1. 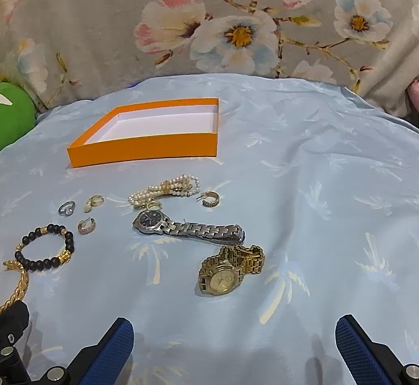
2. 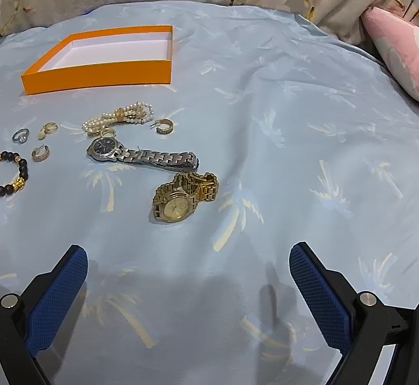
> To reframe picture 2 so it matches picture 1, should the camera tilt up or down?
up
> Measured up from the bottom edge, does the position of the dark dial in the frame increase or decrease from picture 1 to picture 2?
increase
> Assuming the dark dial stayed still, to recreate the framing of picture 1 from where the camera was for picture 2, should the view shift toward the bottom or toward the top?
toward the top
